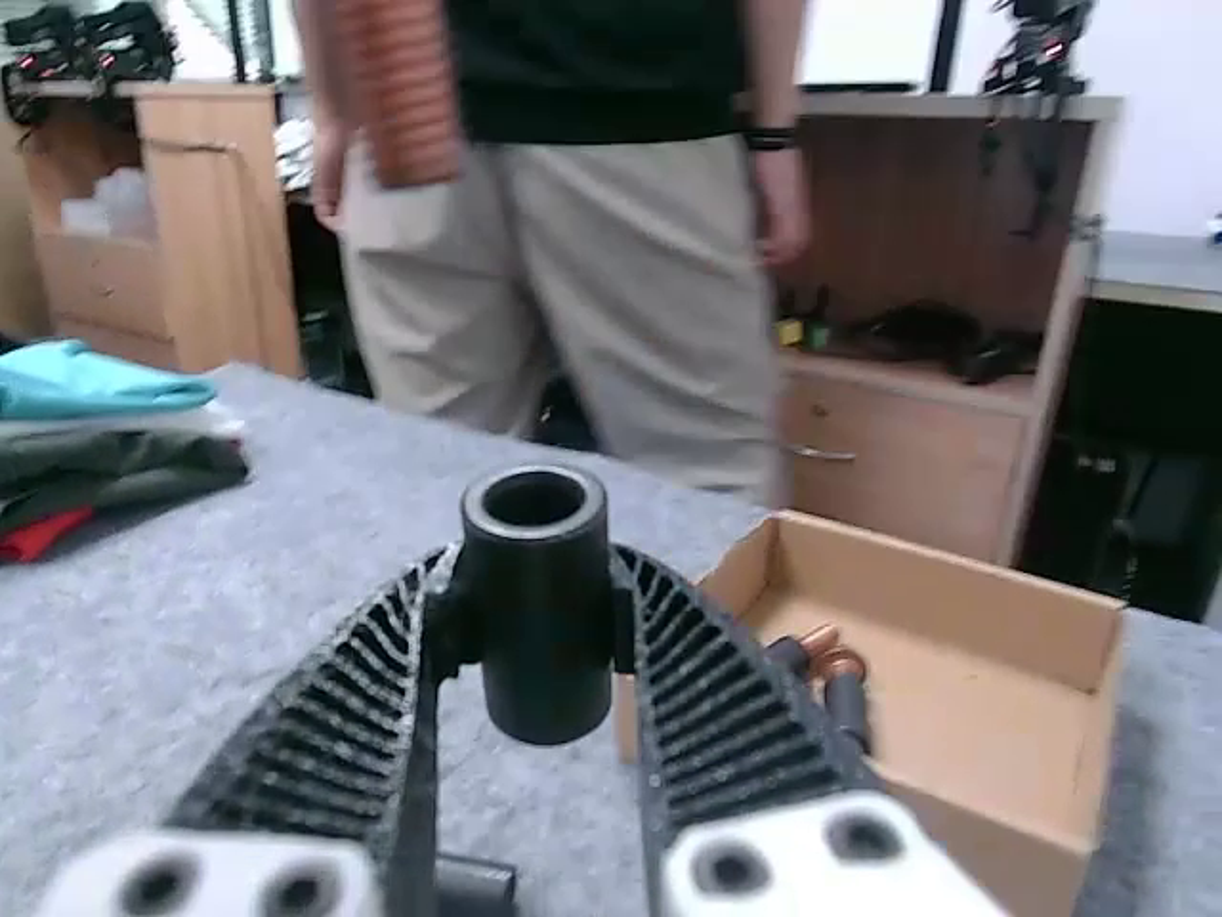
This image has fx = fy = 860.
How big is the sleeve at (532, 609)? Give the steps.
Real size ~ 4.2 cm
Edge pixels: (527, 467), (537, 746)
Apparent size = sqrt((537 - 527)**2 + (746 - 467)**2) = 279 px
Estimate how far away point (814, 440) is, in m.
1.006
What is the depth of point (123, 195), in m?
1.508
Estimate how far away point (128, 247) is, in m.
1.493
